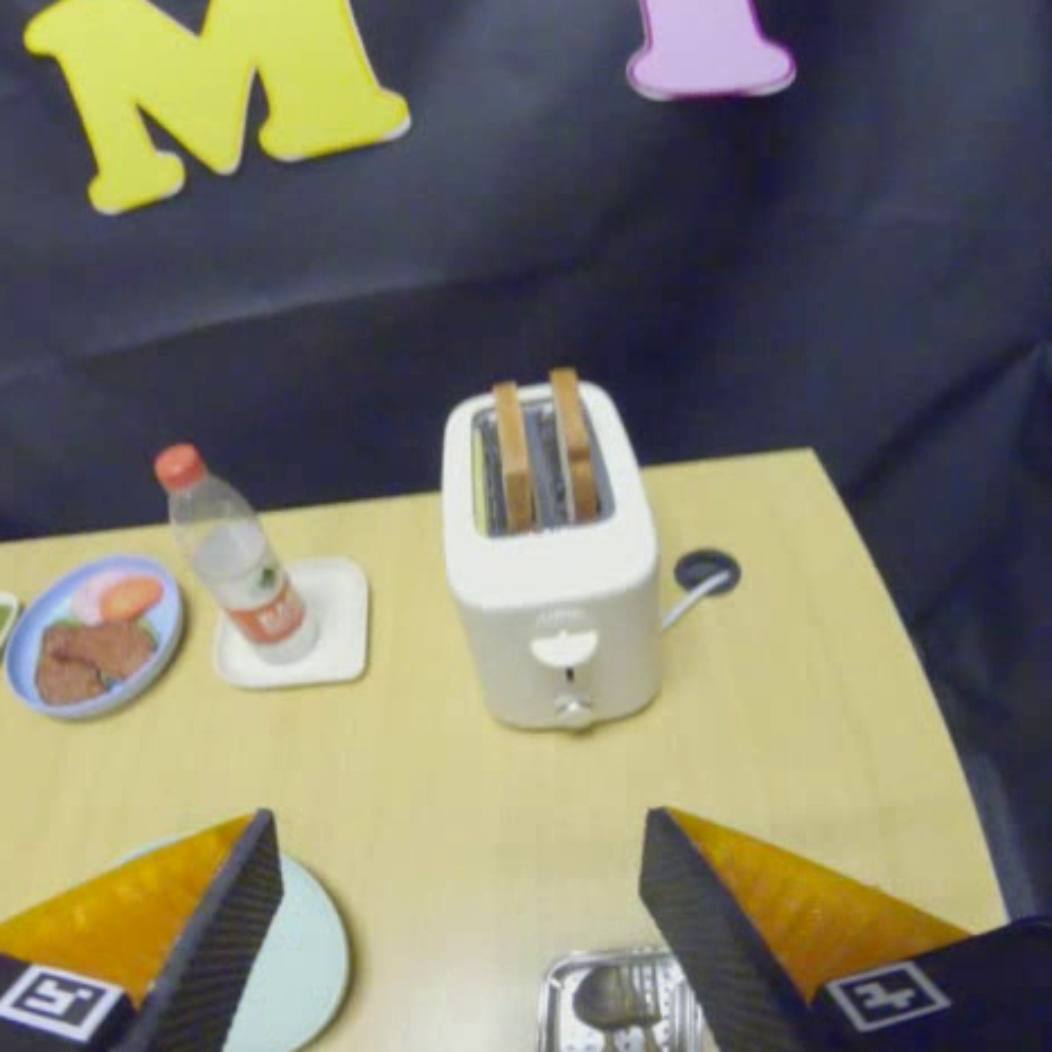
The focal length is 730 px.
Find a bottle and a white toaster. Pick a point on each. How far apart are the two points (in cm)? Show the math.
Bottle: at (239, 557), depth ~ 49.2 cm
White toaster: at (553, 589), depth ~ 39.0 cm
Gap in the image plane ~ 20.6 cm
Depth gap = 49.2 - 39.0 = 10.2 cm
Total distance = sqrt(gap in the image plane**2 + depth gap**2) = sqrt(20.6**2 + 10.2**2) = 23.0 cm
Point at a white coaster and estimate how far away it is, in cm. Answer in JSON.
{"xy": [336, 629], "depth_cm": 60.0}
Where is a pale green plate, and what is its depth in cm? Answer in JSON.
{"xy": [296, 978], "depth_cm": 35.3}
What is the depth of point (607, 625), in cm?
40.5
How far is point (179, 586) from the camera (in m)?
0.680
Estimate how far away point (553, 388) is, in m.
0.451
